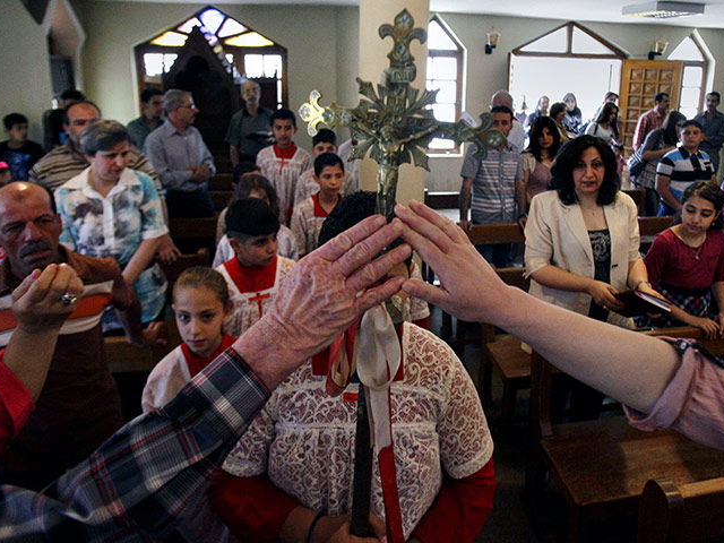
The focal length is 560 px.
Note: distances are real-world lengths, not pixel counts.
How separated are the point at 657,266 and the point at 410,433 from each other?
2.25 meters

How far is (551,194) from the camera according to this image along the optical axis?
2.73m

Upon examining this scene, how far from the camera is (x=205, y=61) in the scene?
973 centimetres

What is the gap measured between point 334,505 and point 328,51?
33.7 feet

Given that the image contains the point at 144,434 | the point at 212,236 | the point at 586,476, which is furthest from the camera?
the point at 212,236

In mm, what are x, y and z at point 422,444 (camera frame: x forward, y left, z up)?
(1340, -144, -411)

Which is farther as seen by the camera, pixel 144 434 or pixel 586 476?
pixel 586 476

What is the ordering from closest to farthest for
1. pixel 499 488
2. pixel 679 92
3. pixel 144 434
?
1. pixel 144 434
2. pixel 499 488
3. pixel 679 92

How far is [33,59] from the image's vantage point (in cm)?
627

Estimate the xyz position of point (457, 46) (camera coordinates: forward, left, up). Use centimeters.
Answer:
(1141, -194, 456)

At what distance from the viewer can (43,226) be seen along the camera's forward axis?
72.2 inches

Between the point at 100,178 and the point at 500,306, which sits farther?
the point at 100,178

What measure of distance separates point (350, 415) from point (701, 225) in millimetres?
2426

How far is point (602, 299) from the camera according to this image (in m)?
2.44

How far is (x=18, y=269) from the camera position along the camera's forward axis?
1820 millimetres

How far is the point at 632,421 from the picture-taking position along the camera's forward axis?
0.96m

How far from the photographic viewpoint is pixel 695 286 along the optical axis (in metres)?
2.97

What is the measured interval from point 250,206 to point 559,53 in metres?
11.5

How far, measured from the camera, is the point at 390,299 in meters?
1.08

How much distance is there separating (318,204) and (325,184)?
13cm

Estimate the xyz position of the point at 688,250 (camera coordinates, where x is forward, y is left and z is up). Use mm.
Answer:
(2949, -1719, 110)

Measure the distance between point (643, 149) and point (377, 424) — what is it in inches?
270

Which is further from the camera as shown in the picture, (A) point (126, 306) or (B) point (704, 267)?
(B) point (704, 267)
